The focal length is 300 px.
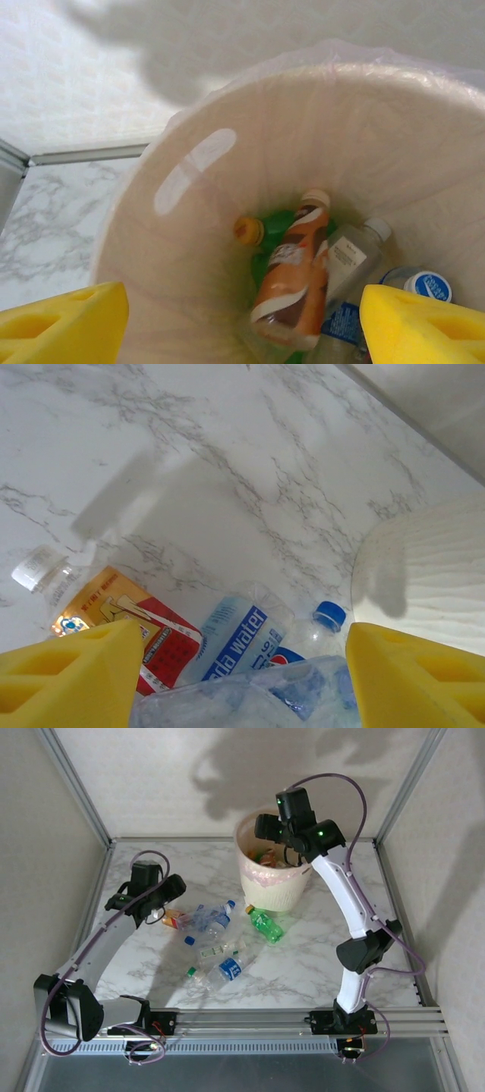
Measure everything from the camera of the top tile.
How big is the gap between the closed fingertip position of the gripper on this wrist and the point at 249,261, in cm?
29.7

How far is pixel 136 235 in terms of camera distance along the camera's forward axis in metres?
0.205

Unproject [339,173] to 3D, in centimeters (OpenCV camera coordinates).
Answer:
(10.0, -1.1, 30.4)

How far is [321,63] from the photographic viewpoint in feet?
0.654

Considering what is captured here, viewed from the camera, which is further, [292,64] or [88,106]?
[88,106]

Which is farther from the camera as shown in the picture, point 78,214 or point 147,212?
point 78,214

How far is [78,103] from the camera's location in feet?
1.735

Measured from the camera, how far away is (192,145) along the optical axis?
22.2 cm

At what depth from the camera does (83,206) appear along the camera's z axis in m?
0.594

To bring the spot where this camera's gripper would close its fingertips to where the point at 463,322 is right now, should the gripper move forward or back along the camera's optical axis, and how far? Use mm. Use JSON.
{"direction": "back", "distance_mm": 24}

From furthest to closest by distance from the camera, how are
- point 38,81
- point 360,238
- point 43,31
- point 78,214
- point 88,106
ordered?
point 78,214, point 88,106, point 38,81, point 43,31, point 360,238

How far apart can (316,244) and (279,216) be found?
0.077 meters

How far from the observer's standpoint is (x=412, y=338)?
0.066 m

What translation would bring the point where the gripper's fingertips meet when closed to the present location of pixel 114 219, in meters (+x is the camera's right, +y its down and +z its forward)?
(-0.082, -0.014, 0.098)

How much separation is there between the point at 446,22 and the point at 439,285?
0.989 feet

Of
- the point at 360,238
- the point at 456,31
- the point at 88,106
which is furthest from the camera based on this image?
the point at 88,106

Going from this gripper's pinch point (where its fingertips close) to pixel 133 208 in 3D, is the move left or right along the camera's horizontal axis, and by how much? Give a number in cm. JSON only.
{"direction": "left", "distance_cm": 7.5}

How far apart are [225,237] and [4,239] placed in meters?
0.561

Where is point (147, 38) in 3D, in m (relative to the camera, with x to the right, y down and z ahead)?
(-0.125, -0.194, 0.392)

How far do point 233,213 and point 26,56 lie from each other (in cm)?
40.0

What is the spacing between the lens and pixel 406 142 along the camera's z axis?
0.228 m

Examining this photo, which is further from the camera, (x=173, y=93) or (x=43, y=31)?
(x=173, y=93)

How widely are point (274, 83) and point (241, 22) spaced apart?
20.0 centimetres

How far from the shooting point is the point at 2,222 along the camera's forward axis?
2.158ft

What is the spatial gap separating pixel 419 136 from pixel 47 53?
1.603 ft

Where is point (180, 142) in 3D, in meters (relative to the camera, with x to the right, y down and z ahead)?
(-0.045, -0.030, 0.214)

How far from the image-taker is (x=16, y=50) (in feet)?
1.404
